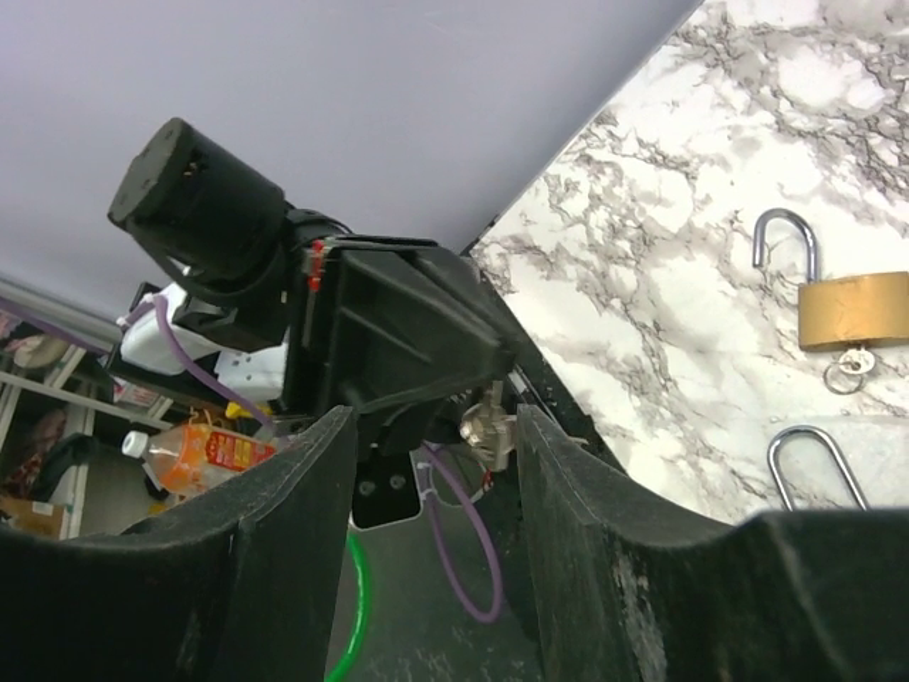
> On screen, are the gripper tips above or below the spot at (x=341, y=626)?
above
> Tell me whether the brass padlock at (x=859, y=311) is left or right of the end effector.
right
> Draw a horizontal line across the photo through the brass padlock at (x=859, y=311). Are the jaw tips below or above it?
below
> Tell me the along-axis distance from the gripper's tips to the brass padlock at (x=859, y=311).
179 mm
